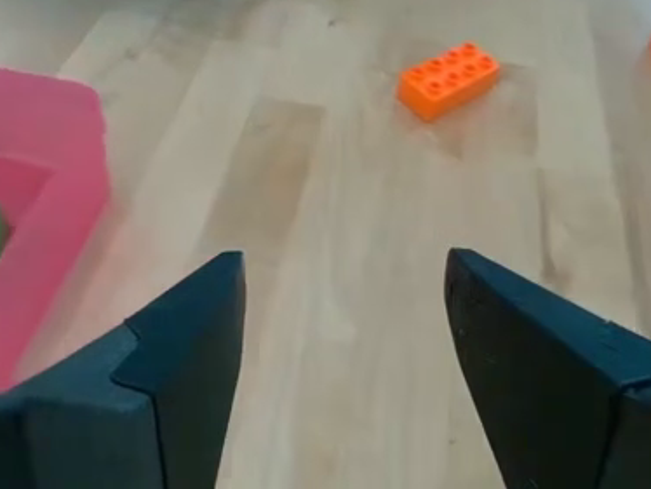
the orange brick located at (451, 77) - width = 3.4 centimeters
the orange brick located at (451, 77) real-world length = 6.9 centimeters
